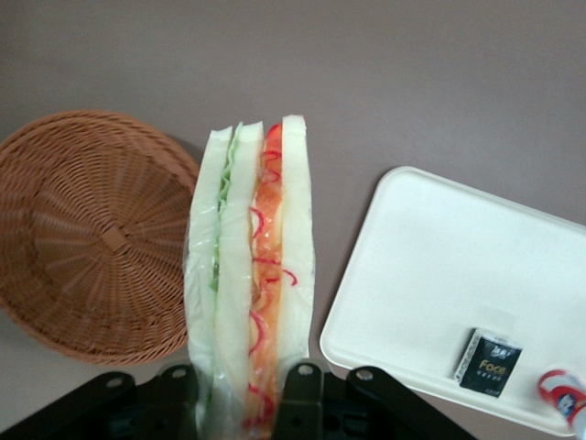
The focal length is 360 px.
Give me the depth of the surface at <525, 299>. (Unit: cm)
44.3
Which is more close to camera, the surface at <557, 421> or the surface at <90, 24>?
surface at <90, 24>
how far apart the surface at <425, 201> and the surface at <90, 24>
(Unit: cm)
43.4
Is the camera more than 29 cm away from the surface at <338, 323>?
Yes
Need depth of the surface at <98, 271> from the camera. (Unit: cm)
44.7
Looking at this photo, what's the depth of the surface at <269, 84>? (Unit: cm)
40.4
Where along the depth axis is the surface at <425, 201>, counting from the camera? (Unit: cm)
42.2
